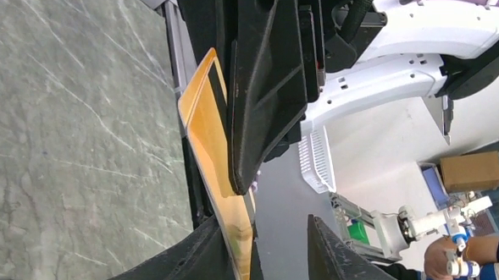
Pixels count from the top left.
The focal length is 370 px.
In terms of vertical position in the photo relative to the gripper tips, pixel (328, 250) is further down.
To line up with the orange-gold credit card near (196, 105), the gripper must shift left.
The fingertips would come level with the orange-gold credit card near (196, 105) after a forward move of 1.5 centimeters.
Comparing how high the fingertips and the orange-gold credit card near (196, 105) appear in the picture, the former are lower.
